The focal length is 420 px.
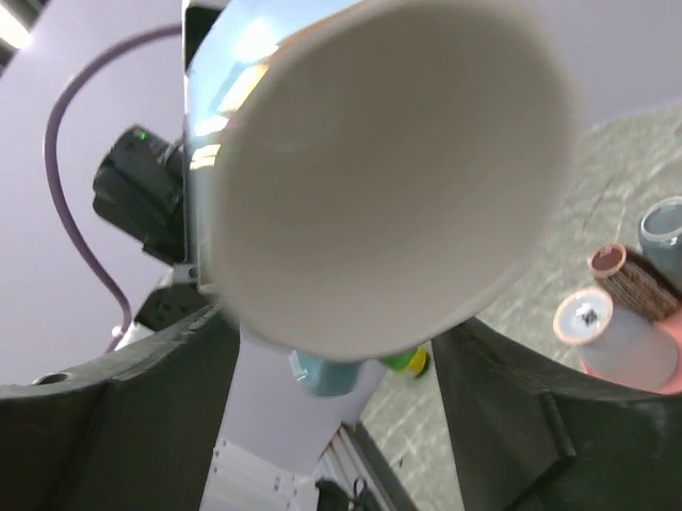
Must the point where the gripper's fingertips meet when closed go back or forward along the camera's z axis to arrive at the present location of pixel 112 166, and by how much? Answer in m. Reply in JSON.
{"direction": "forward", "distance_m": 0.113}

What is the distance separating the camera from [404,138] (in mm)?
86

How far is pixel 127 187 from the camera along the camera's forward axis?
266 mm

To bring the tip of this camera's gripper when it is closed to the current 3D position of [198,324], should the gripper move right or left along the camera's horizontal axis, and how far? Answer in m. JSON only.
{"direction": "left", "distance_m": 0.035}

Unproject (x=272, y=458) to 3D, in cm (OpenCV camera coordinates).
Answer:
(-16.0, 42.7, 86.7)

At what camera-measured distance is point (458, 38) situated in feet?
0.227

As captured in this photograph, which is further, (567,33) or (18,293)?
(18,293)

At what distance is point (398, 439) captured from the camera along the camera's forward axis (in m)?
0.725

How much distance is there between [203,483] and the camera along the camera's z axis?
0.378 feet

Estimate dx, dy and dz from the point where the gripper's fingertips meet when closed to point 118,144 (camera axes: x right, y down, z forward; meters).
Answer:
(-0.142, -0.088, 0.116)

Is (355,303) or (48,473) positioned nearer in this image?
(48,473)

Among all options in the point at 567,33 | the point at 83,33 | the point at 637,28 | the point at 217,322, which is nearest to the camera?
the point at 217,322

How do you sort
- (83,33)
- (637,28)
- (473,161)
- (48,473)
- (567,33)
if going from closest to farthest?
1. (48,473)
2. (473,161)
3. (637,28)
4. (567,33)
5. (83,33)

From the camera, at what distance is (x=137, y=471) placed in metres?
0.080

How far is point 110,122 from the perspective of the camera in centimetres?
74.7

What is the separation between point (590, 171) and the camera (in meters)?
0.692

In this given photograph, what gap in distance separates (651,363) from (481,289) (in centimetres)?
42.9

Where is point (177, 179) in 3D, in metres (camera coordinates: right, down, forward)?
(-0.112, -0.048, 0.273)

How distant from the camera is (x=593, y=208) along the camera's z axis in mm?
643

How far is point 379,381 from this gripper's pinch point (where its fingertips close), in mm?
797

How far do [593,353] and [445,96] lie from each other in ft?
1.432

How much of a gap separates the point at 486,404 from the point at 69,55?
2.955 feet

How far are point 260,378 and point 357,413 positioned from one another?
0.229 m

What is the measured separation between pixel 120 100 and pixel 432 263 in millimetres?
827

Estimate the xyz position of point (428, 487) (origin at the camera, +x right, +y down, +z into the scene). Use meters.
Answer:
(0.117, 0.342, 0.608)

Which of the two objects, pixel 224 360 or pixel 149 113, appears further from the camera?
pixel 149 113
